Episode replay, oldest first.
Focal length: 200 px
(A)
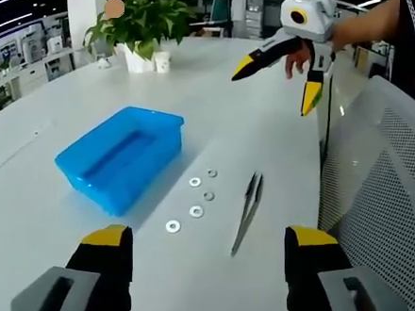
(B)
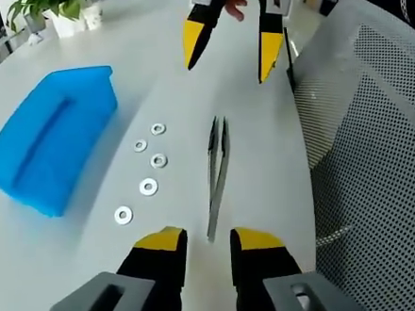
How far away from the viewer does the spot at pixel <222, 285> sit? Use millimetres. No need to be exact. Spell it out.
One hundred seventeen millimetres.
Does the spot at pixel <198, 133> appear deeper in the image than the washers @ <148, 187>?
Yep.
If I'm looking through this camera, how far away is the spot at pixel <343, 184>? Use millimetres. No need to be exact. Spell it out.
One hundred sixty-two millimetres.
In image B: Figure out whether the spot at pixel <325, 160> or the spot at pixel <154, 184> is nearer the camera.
The spot at pixel <154, 184>.
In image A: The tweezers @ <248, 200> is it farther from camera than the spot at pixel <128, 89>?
Nope.
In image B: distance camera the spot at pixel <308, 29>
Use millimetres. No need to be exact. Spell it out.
Two thousand two hundred ninety-seven millimetres.
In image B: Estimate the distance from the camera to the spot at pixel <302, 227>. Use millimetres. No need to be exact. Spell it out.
One hundred thirty-eight millimetres.
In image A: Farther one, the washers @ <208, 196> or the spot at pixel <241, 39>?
The spot at pixel <241, 39>.
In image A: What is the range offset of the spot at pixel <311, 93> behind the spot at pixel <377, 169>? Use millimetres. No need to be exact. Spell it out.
Fifty-three millimetres.
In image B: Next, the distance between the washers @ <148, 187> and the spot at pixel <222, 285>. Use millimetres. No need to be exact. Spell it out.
Ninety-seven millimetres.
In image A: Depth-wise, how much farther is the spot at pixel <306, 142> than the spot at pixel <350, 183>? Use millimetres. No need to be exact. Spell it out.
Ninety-five millimetres.
